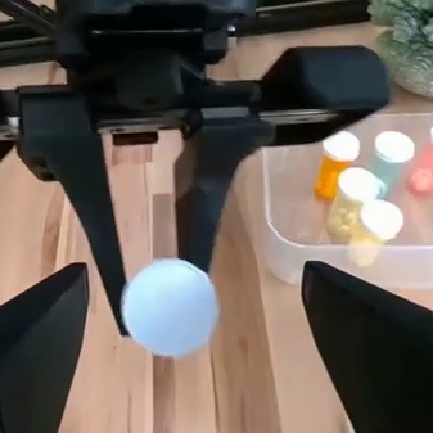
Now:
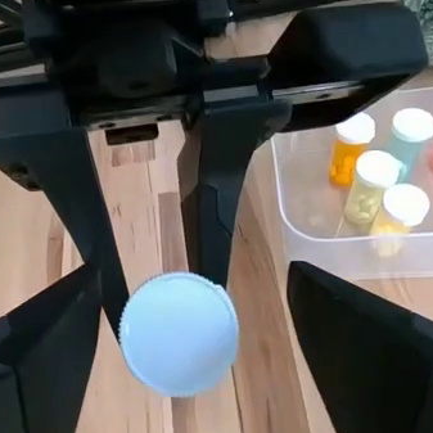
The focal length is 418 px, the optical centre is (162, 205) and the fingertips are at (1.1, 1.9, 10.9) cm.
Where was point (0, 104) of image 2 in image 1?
[30, 107]
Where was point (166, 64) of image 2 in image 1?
[173, 86]
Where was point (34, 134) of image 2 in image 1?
[57, 134]
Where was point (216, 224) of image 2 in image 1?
[206, 225]
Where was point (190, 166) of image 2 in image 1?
[186, 171]
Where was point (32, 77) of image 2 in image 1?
[59, 86]
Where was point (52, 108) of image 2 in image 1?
[74, 114]
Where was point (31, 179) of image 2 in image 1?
[49, 171]
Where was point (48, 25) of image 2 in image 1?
[76, 44]
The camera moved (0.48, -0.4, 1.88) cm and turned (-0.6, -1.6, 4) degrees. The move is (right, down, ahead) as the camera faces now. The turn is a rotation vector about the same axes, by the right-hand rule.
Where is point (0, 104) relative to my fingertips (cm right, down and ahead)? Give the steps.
Same point in image 1: (30, 107)
Lens distortion: small
Without the rotation = (30, 107) rotated by (0.6, 1.6, -4) degrees = (36, 112)
Disparity in x = 36 − 0 = 36 px
Pixels from centre = 36 − 162 = -126 px
Depth = (focal length × move right − pixels from centre × move ahead) / disparity = (418 × 0.48 − (-126) × 1.88) / 36 = (200.64 − (-236.88)) / 36 = 437.52 / 36 = 12.2 cm
Right of the camera = (x − centre x) × depth / focal length = (0 − 162) × 12.2 / 418 = -4.7 cm
Down from the camera = (y − centre y) × depth / focal length = (104 − 205) × 12.2 / 418 = -2.9 cm
Offset = (right, down, depth) − fingertips = (-4.7, -2.9, 12.2) − (1.1, 1.9, 10.9) = (-5.8, -4.8, 1.3) cm
Between the fingers? no
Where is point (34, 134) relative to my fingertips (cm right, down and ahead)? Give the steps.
Same point in image 1: (57, 134)
Lens distortion: small
Without the rotation = (57, 134) rotated by (0.6, 1.6, -4) degrees = (64, 137)
Disparity in x = 64 − 34 = 30 px
Pixels from centre = 64 − 162 = -98 px
Depth = (focal length × move right − pixels from centre × move ahead) / disparity = (418 × 0.48 − (-98) × 1.88) / 30 = (200.64 − (-184.24)) / 30 = 384.88 / 30 = 12.8 cm
Right of the camera = (x − centre x) × depth / focal length = (34 − 162) × 12.8 / 418 = -3.9 cm
Down from the camera = (y − centre y) × depth / focal length = (134 − 205) × 12.8 / 418 = -2.2 cm
Offset = (right, down, depth) − fingertips = (-3.9, -2.2, 12.8) − (1.1, 1.9, 10.9) = (-5.0, -4.1, 1.9) cm
Between the fingers? no
